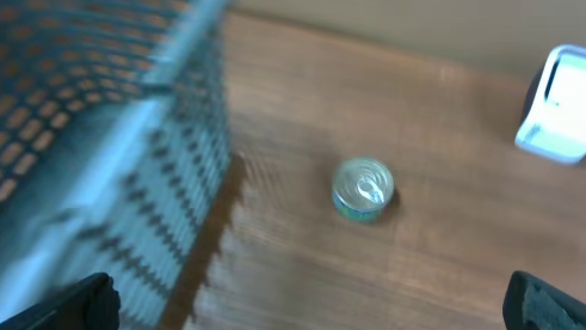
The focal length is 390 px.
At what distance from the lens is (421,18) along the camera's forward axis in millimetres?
592

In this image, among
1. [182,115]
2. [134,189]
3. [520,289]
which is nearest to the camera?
[520,289]

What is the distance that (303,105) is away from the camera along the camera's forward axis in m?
0.584

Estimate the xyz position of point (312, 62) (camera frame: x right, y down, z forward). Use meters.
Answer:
(0.032, -0.168, 0.631)

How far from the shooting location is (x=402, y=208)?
49.1cm

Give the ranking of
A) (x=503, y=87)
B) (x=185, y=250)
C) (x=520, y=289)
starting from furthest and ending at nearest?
(x=503, y=87), (x=185, y=250), (x=520, y=289)

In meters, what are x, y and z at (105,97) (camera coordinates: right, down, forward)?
(-0.256, -0.093, 0.539)

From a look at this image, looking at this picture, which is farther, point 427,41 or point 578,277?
point 427,41

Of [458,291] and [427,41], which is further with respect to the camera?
[427,41]

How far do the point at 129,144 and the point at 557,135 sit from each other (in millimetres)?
518

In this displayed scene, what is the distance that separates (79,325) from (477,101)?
0.611 m

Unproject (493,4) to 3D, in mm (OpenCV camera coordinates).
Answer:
(289, -231, 534)

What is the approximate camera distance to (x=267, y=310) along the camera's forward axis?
1.421ft

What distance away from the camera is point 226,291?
44.6 cm

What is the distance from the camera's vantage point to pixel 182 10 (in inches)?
15.01

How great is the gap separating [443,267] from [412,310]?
0.065m

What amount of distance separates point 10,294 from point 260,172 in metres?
0.366

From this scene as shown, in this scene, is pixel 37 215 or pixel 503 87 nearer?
pixel 37 215

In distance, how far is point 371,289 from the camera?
440mm

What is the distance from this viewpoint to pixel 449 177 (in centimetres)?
51.2

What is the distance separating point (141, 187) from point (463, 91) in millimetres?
508

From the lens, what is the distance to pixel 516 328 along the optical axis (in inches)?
3.46

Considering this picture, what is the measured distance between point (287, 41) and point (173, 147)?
1.360 feet
